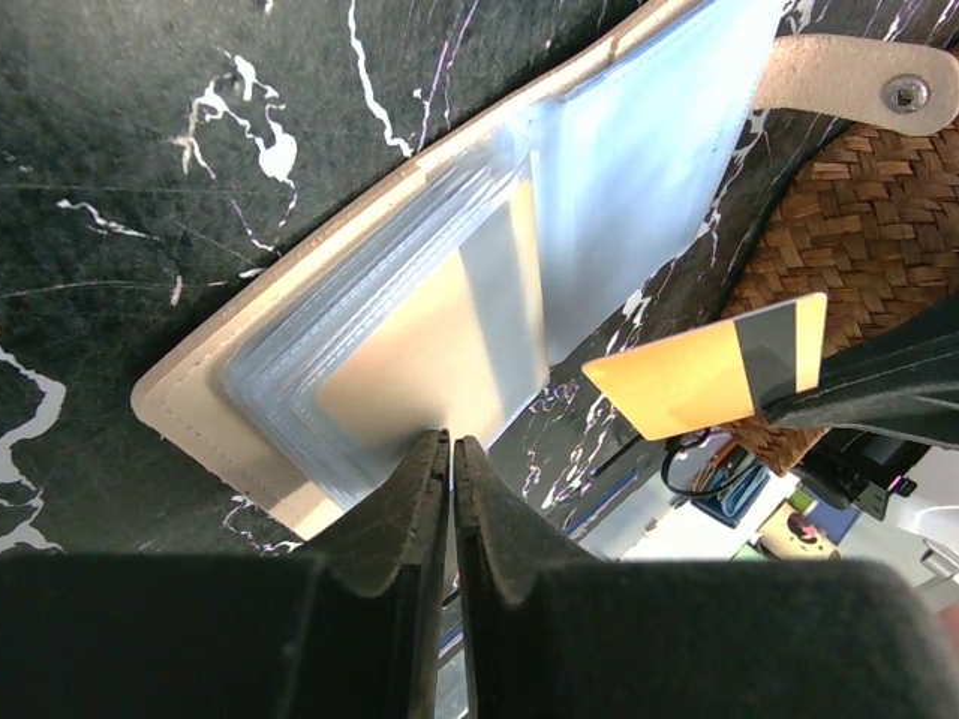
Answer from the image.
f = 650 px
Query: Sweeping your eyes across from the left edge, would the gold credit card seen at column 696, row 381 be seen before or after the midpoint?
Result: after
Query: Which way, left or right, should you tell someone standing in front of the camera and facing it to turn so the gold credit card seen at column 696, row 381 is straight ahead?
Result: left
